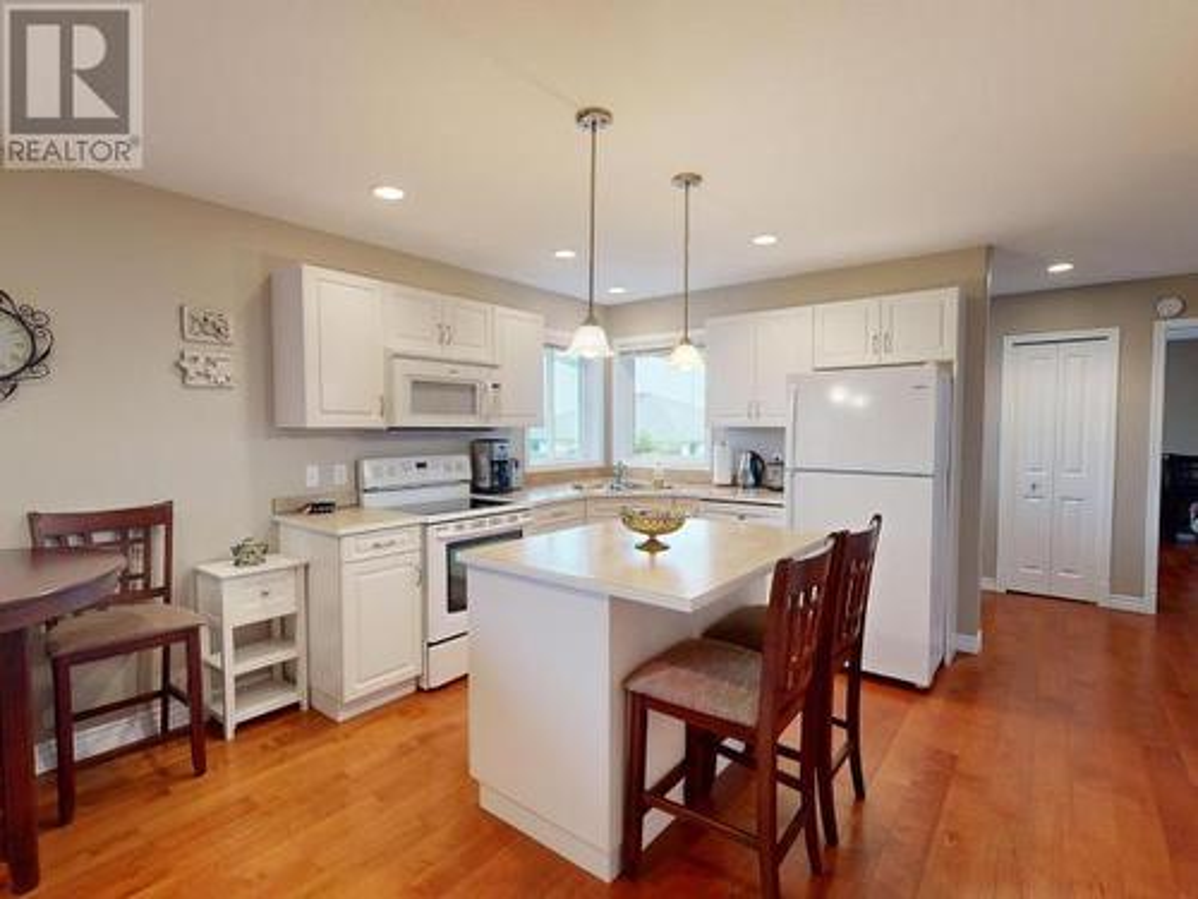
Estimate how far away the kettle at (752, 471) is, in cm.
453.1
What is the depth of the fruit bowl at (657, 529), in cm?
222.9
